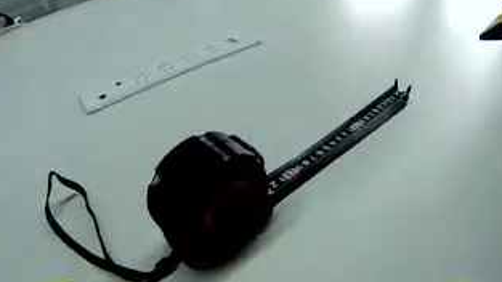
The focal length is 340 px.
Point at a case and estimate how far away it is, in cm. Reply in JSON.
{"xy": [209, 199], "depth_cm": 20.2}
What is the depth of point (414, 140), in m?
0.353
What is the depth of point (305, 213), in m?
0.275
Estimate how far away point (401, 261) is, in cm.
23.8
